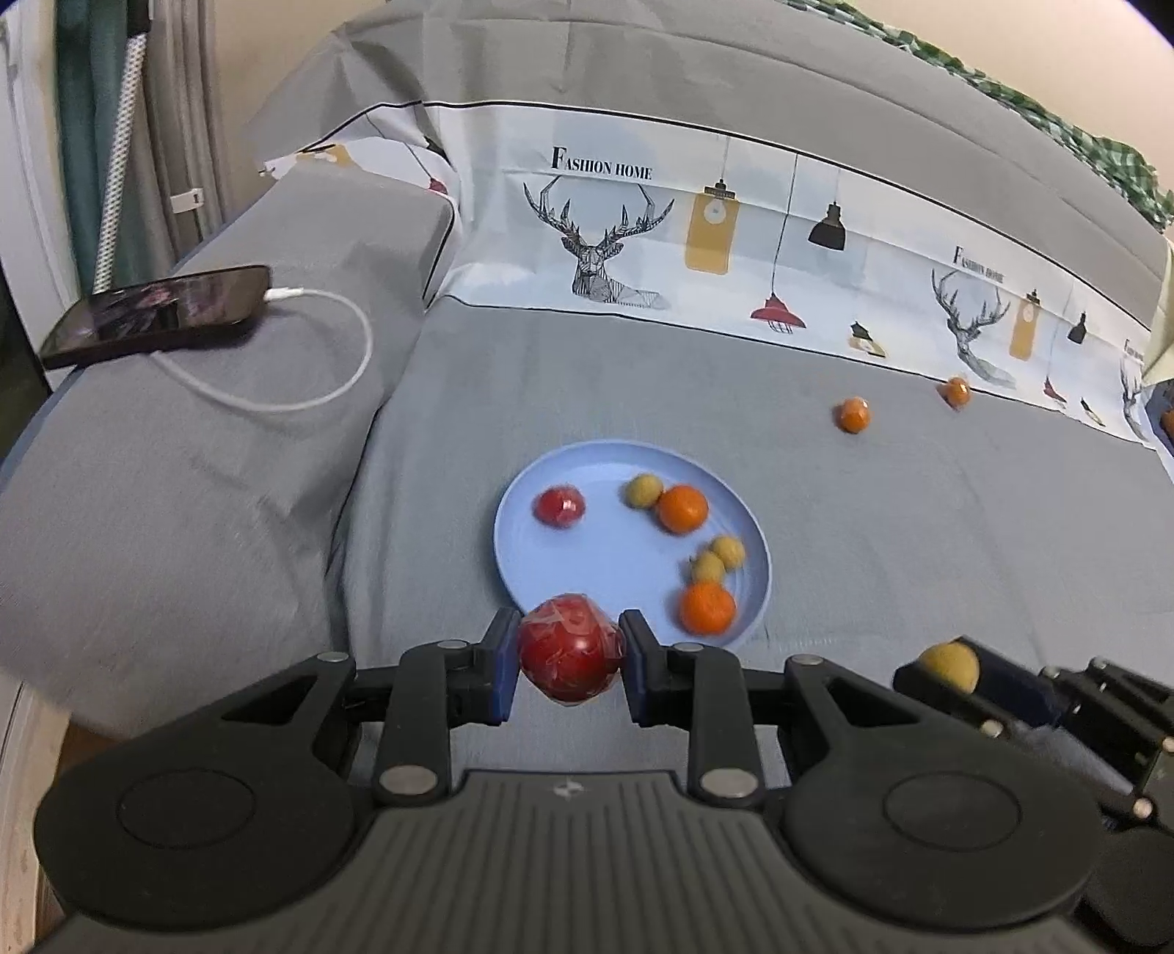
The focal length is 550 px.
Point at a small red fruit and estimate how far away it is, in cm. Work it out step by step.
Location: (557, 508)
Edges: (543, 523), (577, 489)
Apparent size = √((577 - 543)² + (523 - 489)²) = 48 px
Real size ≈ 3.4 cm
Depth = focal length · real size / apparent size = 550 · 3.4 / 48 = 39.0 cm
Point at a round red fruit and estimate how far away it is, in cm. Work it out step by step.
Location: (571, 646)
Edges: (528, 678), (610, 621)
Apparent size = √((610 - 528)² + (678 - 621)²) = 100 px
Real size ≈ 2.6 cm
Depth = focal length · real size / apparent size = 550 · 2.6 / 100 = 14.3 cm
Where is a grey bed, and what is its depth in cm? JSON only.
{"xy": [919, 530], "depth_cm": 44.9}
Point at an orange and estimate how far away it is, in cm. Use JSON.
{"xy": [684, 508], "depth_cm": 39.6}
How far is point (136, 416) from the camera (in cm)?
20.9
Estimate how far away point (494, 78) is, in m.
0.519
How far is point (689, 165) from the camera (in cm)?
59.2
